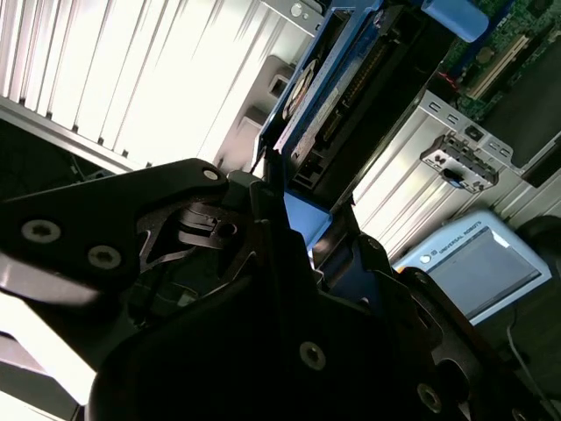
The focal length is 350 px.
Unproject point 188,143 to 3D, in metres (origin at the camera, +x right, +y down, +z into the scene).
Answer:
(-0.139, -0.100, 0.531)

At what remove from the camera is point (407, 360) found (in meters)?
0.077

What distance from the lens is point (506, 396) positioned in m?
0.085

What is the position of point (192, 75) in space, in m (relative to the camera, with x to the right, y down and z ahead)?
(-0.120, -0.184, 0.478)

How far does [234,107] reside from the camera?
50.0 centimetres

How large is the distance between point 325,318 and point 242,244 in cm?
4.6

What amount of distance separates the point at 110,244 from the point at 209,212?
0.041m

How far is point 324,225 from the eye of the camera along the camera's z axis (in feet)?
0.445

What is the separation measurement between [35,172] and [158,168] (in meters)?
1.712

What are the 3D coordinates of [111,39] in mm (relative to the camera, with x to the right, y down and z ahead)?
(-223, -225, 458)

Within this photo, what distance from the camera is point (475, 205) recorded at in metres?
0.568

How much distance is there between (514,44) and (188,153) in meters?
0.461

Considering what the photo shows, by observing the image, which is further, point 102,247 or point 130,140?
point 130,140

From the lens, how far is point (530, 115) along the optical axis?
1.281ft

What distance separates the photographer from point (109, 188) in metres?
0.083

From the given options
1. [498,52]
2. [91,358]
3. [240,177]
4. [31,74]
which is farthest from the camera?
[31,74]

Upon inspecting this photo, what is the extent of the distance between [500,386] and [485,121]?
479mm

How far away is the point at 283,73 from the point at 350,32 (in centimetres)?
35.2

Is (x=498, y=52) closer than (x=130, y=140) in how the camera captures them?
Yes

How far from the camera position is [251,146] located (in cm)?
51.8

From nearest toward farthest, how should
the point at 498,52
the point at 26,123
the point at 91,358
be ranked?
the point at 91,358 < the point at 498,52 < the point at 26,123

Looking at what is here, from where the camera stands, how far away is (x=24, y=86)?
0.494m

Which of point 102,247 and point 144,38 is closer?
point 102,247
